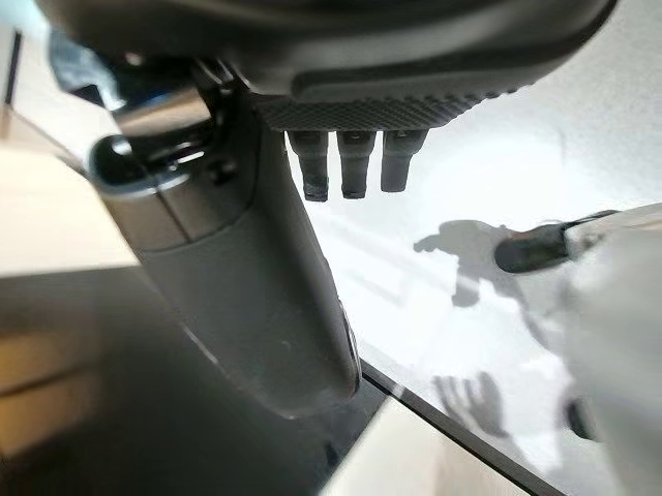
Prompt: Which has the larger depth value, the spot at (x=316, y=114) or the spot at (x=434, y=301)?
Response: The spot at (x=434, y=301).

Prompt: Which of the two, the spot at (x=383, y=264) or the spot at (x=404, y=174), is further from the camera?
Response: The spot at (x=383, y=264).

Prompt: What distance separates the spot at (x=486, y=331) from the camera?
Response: 55.8 cm.

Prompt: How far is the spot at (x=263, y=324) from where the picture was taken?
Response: 7.0 cm.

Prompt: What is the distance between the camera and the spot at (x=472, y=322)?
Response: 56.7 cm.

